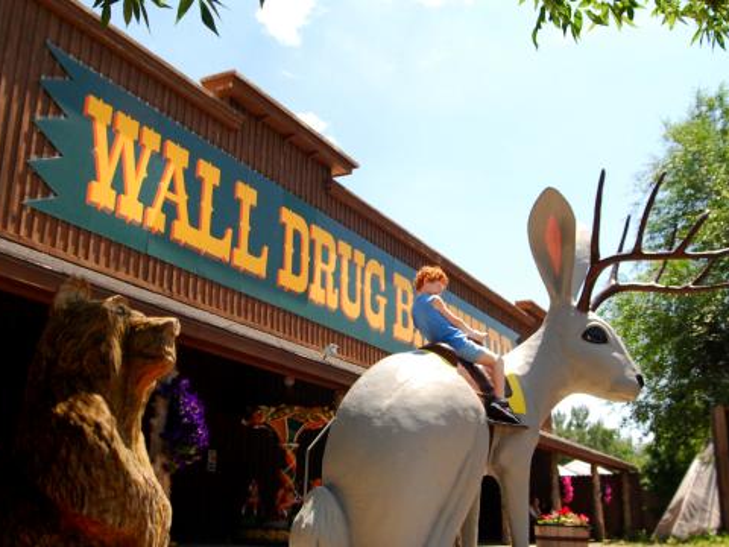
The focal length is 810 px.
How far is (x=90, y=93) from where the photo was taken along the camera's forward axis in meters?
8.46

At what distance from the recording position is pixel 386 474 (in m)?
3.48

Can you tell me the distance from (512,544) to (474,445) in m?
1.18

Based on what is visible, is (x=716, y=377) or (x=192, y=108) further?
(x=716, y=377)

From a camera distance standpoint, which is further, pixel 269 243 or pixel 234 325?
pixel 269 243

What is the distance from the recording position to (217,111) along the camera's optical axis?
33.3ft

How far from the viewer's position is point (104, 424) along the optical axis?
4749 mm

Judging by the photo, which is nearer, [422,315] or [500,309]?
[422,315]

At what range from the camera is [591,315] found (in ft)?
17.5

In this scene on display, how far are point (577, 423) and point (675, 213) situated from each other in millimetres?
51936

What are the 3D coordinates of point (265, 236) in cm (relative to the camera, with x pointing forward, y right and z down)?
(1068, -130, -49)

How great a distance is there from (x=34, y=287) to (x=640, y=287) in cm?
448

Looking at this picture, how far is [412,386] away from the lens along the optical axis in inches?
146

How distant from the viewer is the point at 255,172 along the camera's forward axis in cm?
1080

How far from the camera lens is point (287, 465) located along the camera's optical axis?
10477mm

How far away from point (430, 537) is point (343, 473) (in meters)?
0.47

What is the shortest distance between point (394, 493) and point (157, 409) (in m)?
4.72

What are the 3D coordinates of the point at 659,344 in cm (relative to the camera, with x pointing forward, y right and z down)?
(2401, 886, 212)

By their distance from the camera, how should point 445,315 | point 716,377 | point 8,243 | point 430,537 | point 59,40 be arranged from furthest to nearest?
1. point 716,377
2. point 59,40
3. point 8,243
4. point 445,315
5. point 430,537

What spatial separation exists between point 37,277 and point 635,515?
22.9 m

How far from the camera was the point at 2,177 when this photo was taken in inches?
294

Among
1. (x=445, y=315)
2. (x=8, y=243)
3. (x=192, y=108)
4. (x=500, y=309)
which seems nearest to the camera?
(x=445, y=315)

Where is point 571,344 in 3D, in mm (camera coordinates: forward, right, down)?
(5219, 1346, 459)
